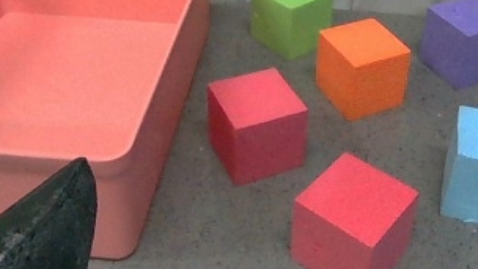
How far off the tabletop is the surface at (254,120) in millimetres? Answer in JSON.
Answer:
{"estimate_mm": 58}
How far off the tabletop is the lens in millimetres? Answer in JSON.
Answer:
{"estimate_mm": 347}
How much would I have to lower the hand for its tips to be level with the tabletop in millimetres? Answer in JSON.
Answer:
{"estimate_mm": 276}
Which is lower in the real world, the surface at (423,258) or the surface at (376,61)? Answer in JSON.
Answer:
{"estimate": "surface at (423,258)"}
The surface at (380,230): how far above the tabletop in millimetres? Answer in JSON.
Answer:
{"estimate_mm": 56}
